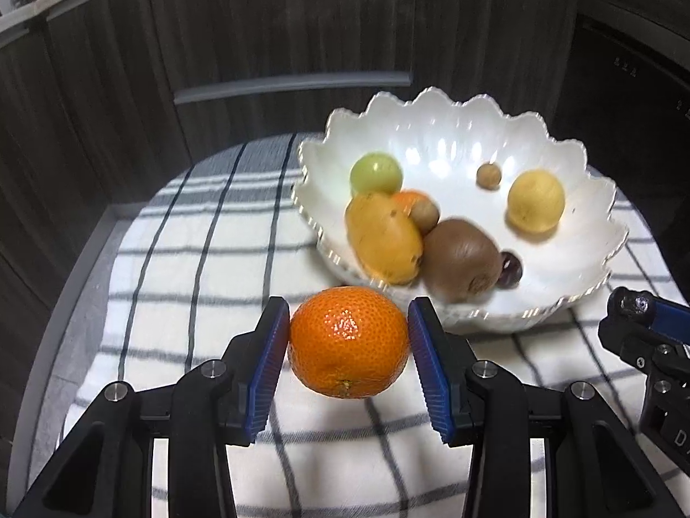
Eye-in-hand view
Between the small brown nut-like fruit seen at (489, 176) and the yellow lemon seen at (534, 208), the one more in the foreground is the yellow lemon.
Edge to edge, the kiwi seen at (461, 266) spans 5.6 cm.
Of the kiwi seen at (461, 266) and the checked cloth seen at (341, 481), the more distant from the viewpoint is the kiwi.
